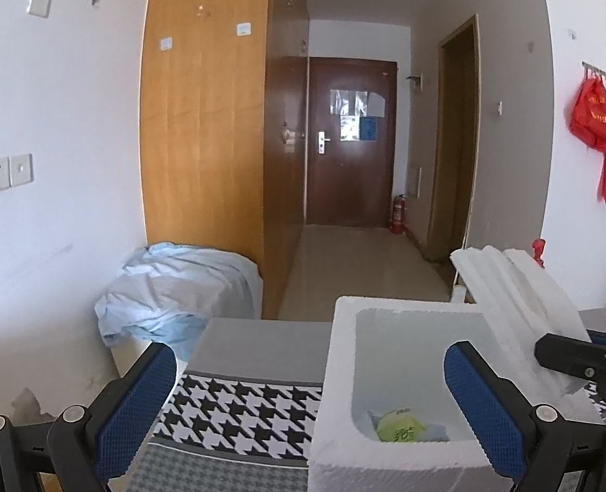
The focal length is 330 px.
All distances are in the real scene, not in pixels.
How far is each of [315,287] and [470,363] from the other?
229.8 centimetres

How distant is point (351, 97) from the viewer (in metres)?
3.503

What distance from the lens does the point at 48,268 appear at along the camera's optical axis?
31.79 inches

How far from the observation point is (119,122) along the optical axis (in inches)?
44.46

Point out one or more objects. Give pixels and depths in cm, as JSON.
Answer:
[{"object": "wooden wardrobe", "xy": [212, 94], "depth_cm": 123.2}, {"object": "green packet", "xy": [399, 428], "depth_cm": 22.8}, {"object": "white foam box", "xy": [391, 479], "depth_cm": 11.9}, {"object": "houndstooth cloth", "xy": [244, 415], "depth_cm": 33.9}]

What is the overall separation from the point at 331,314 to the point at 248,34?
5.341 ft

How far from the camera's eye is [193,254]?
1.388 meters

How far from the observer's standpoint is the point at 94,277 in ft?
3.478

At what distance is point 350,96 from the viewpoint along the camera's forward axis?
11.482 feet

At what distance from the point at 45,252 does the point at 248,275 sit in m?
0.824

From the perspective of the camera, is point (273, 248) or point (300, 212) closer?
point (273, 248)

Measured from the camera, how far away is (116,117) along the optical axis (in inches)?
43.49

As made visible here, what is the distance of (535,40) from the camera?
40.87 inches

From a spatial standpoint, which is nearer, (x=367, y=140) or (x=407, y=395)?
(x=407, y=395)

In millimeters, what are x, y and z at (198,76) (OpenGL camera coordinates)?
(-449, 728, -1208)

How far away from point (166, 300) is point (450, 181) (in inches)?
97.38

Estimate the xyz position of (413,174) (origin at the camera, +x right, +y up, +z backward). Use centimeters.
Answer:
(123.4, 80.3, -345.0)

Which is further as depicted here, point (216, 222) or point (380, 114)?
point (380, 114)
